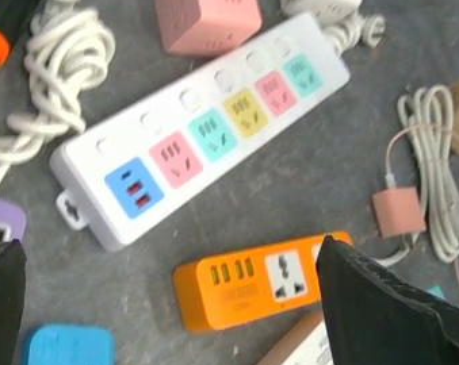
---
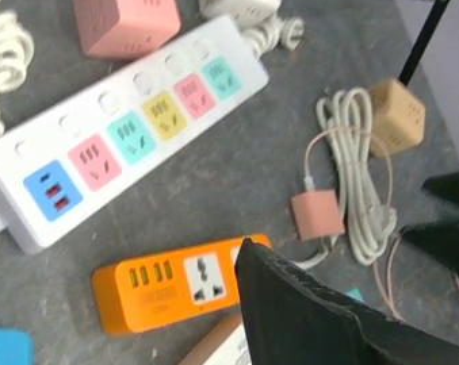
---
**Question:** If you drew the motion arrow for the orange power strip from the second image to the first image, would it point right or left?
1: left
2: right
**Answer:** 2

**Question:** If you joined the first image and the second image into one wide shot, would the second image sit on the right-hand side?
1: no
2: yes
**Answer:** 2

